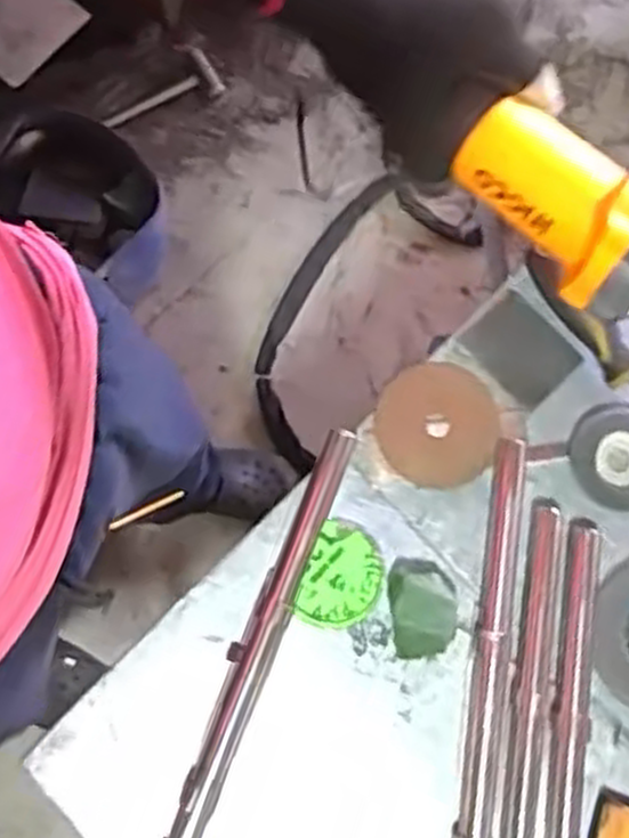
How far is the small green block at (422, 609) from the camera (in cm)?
55.6
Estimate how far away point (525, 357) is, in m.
0.617
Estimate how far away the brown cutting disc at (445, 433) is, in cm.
60.0
